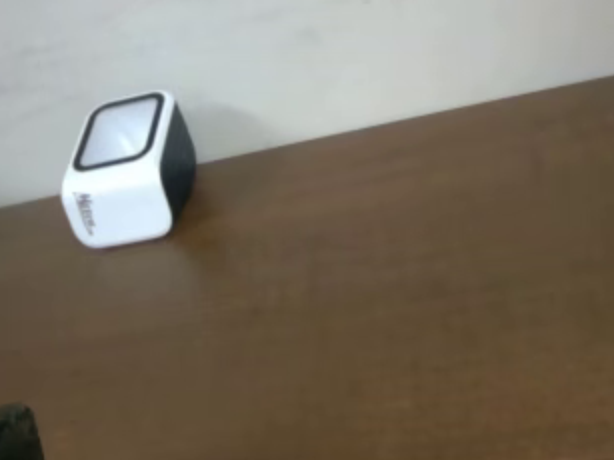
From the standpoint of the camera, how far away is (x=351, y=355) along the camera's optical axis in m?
0.370

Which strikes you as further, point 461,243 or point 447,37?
point 447,37

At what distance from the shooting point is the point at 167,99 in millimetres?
589

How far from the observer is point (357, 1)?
57.0cm

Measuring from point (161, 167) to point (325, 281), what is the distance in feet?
0.610

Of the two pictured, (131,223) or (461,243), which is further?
(131,223)

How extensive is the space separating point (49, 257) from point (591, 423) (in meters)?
0.473

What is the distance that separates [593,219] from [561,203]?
30mm

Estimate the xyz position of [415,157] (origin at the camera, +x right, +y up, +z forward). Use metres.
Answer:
(0.094, 0.063, 0.554)

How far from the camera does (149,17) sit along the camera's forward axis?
599 millimetres

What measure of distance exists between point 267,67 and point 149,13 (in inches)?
4.60

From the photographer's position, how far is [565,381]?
0.308m

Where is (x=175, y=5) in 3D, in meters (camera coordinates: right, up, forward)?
(-0.119, 0.205, 0.591)

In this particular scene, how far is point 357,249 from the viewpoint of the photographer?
45.8 cm

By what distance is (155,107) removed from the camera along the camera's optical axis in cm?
58.4

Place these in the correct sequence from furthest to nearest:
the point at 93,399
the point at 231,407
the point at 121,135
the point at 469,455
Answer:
the point at 121,135 → the point at 93,399 → the point at 231,407 → the point at 469,455

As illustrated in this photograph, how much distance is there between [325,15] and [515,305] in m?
0.337

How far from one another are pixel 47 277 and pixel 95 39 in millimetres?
226

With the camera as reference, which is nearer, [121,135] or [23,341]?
[23,341]

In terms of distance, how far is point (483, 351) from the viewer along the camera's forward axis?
1.117 ft

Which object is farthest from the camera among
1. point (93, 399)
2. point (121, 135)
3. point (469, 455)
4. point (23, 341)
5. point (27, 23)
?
point (27, 23)

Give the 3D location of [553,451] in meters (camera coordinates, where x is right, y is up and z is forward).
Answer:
(0.108, -0.096, 0.280)

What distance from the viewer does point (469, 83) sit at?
597mm
